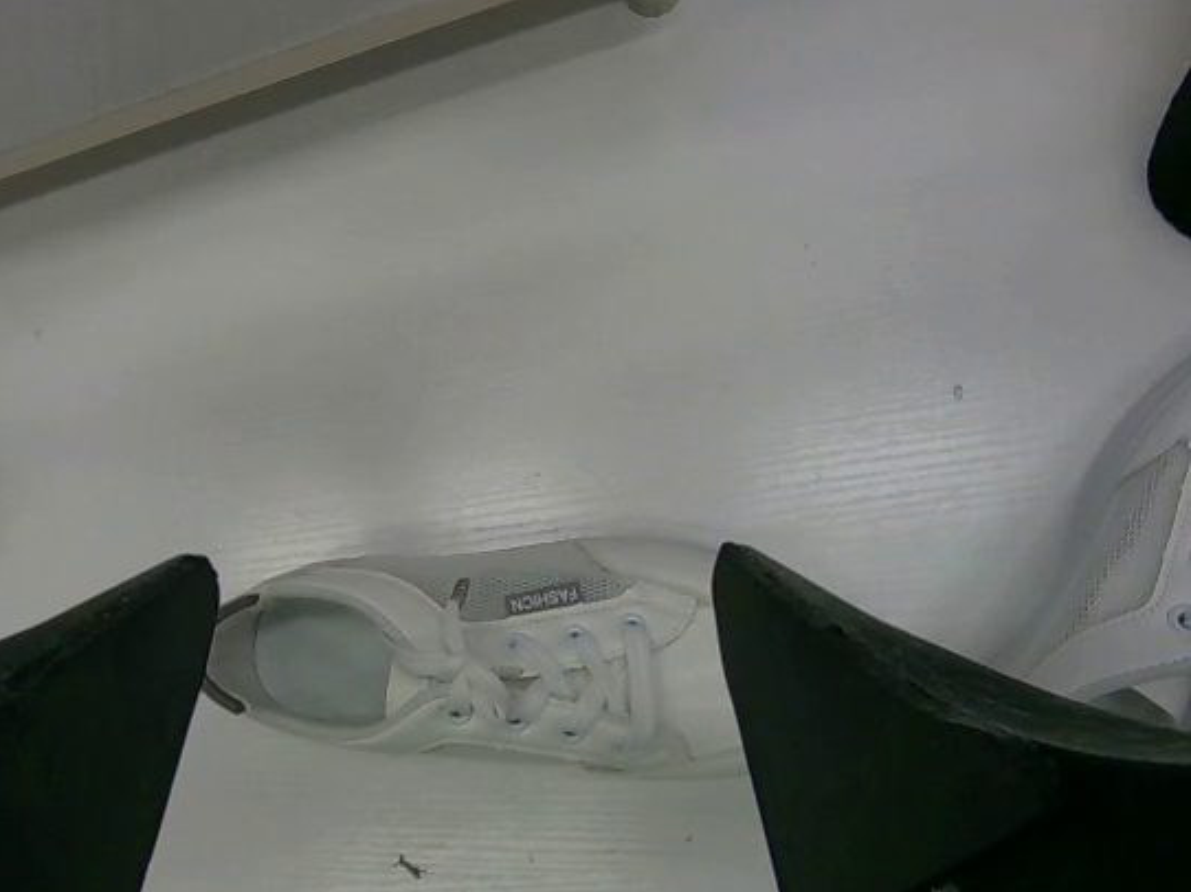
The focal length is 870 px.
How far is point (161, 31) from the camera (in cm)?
37.6
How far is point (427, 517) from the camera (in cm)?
37.9
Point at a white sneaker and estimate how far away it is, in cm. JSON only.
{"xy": [488, 664], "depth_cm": 28.6}
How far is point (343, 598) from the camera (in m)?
0.310
